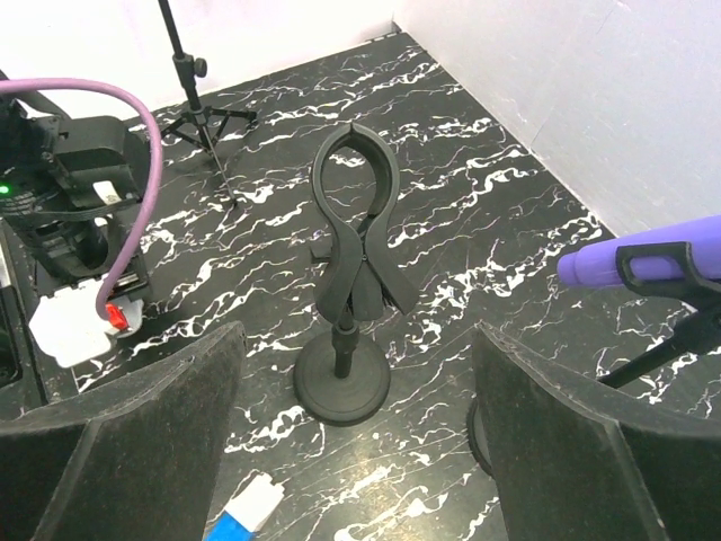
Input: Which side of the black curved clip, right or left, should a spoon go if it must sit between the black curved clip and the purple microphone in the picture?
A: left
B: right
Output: B: right
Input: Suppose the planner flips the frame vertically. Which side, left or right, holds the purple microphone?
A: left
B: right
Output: B: right
